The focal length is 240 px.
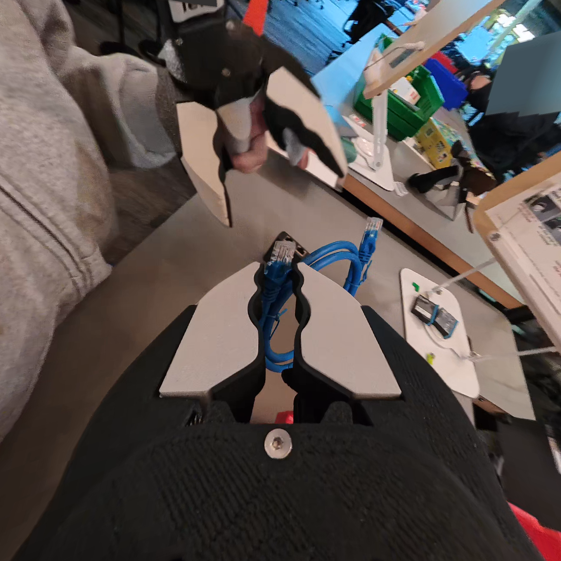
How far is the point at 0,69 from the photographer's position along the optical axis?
0.140 meters

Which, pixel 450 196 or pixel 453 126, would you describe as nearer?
pixel 450 196

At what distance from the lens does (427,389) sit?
6.5cm

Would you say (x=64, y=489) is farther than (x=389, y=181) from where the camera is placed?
No

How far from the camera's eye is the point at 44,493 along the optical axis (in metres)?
0.177

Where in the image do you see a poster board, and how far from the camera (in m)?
(531,242), 0.334 m

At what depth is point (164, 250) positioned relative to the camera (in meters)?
0.303

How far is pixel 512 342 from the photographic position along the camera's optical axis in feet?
1.834

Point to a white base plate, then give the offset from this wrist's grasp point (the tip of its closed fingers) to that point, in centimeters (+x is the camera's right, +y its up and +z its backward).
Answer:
(455, 373), offset (31.4, -17.5, -27.7)

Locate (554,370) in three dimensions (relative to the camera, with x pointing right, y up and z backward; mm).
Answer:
(2197, -725, -1886)

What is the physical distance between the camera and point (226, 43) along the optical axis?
17.1 cm

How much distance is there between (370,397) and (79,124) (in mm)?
285

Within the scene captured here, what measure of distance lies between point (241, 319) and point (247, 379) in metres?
0.024

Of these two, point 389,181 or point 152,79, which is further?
point 389,181

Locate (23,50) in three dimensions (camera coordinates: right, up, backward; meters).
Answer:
(-0.166, 0.149, -0.152)

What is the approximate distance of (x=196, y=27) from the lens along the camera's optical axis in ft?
0.559

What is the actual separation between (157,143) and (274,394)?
0.323 m

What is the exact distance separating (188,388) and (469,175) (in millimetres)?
722

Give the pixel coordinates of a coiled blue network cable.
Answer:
[334, 255]

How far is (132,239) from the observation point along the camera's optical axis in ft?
3.529
